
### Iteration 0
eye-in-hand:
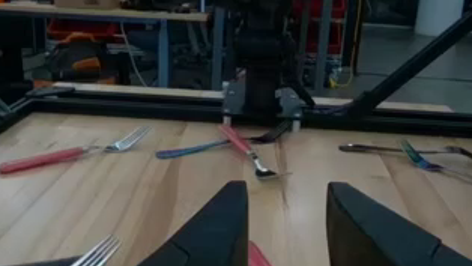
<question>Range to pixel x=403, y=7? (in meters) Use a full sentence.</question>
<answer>The z-distance from the camera to pixel x=403, y=7 is 5.1 metres.</answer>
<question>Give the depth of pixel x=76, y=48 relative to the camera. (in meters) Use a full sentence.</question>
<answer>Relative to the camera, pixel x=76, y=48 sits at a depth of 2.7 metres.</answer>
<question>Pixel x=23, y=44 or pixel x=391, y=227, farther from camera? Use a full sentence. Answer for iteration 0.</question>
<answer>Comparing how far pixel x=23, y=44 and pixel x=391, y=227 are from the camera, the farther is pixel x=23, y=44.</answer>
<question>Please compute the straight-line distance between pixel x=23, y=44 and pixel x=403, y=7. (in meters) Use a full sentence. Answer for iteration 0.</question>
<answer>Pixel x=23, y=44 and pixel x=403, y=7 are 3.8 metres apart.</answer>

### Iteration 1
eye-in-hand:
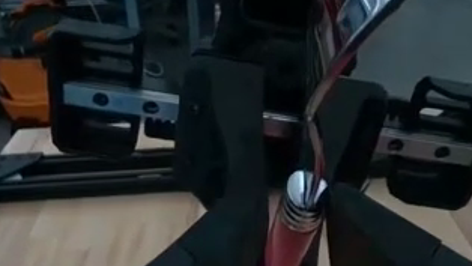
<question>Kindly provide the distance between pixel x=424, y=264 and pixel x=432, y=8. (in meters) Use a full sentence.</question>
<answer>Taking depth into account, pixel x=424, y=264 and pixel x=432, y=8 are 4.4 metres apart.</answer>
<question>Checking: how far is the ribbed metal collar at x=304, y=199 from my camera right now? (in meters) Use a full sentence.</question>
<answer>In camera coordinates, the ribbed metal collar at x=304, y=199 has a depth of 0.1 metres.</answer>
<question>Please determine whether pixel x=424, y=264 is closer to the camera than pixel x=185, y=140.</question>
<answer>Yep</answer>
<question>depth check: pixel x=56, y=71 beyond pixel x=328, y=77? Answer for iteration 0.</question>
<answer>Nope</answer>

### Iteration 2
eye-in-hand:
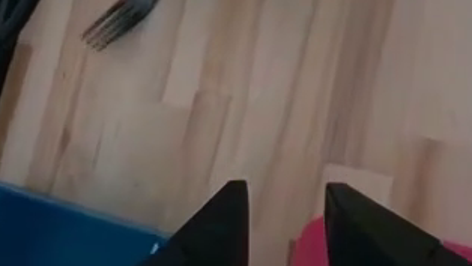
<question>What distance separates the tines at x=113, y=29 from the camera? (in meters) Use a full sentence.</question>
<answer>The image puts the tines at x=113, y=29 at a depth of 0.4 metres.</answer>
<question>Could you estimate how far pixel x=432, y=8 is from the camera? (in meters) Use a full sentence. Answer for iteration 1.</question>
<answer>The camera is separated from pixel x=432, y=8 by 4.0 metres.</answer>
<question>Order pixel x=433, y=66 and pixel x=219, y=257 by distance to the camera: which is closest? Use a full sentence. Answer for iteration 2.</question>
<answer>Between pixel x=433, y=66 and pixel x=219, y=257, the one more in the foreground is pixel x=219, y=257.</answer>
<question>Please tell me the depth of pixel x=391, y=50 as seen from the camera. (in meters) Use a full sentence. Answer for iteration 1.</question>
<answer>The camera depth at pixel x=391, y=50 is 3.2 metres.</answer>
